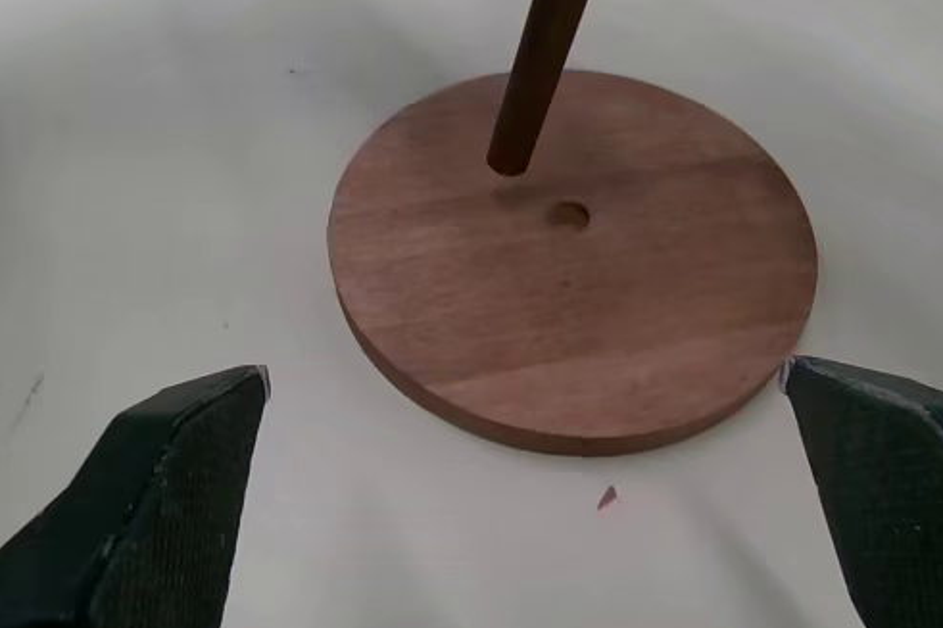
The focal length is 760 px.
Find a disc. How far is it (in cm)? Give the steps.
Position in the image: (594, 304)
Edge pixels: (331, 263), (817, 263)
Span in pixels = 817 - 331 = 486 px
True span ~ 13.9 cm
Depth = focal length * true span / span in pixels = 760 * 13.9 / 486 = 21.7 cm
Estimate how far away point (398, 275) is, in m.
0.212
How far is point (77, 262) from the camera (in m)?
0.227
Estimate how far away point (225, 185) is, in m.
0.245
